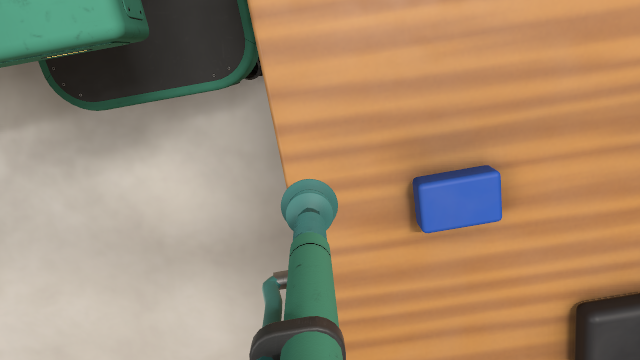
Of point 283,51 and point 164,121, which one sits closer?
point 283,51

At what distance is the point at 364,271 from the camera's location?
0.328 m

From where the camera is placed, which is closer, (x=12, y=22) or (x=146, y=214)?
(x=12, y=22)

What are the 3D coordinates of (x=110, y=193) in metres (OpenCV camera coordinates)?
(-0.665, 0.043, 1.272)

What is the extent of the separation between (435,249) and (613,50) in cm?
19.0

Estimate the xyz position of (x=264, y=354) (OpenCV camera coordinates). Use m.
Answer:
(-0.016, 0.050, 0.115)

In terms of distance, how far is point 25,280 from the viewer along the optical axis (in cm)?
135.6

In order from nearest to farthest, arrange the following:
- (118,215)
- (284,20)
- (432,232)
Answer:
(284,20) → (432,232) → (118,215)

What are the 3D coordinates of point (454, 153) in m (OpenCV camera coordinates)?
(0.101, -0.020, 0.301)

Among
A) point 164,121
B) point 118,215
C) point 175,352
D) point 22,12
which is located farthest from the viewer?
point 175,352

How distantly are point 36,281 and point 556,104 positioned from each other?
5.270 ft

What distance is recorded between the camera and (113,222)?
1.302 metres

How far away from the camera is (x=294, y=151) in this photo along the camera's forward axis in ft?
0.973

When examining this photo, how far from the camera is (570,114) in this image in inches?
11.58

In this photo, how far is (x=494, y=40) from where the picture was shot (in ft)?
0.909

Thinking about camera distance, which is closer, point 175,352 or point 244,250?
point 244,250

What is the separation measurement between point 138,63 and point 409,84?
810 mm

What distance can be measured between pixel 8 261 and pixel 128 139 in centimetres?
61.0

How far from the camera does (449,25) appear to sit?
0.896 ft

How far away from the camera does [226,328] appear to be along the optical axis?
56.56 inches

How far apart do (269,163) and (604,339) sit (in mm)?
1026

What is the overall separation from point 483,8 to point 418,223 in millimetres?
157

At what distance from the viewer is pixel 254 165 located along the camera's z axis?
4.129ft
